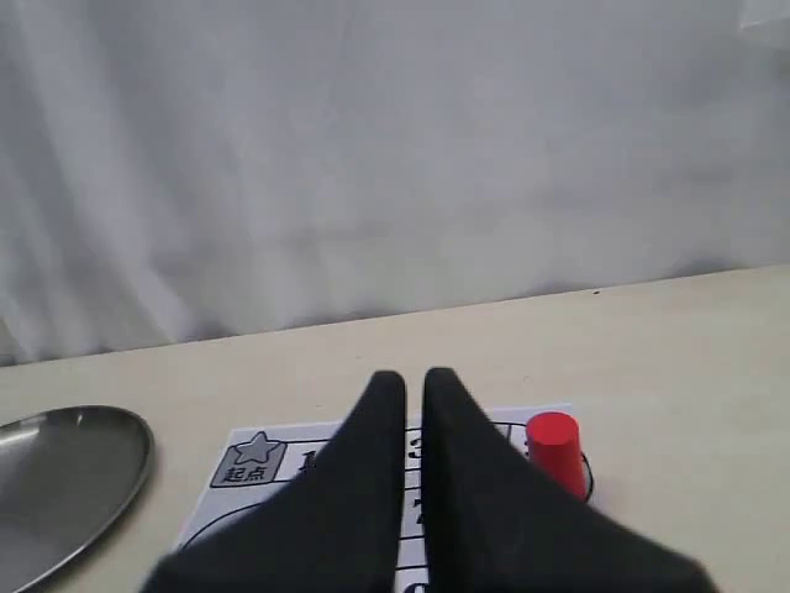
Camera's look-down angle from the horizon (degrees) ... 24
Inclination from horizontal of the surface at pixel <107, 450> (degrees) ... 4
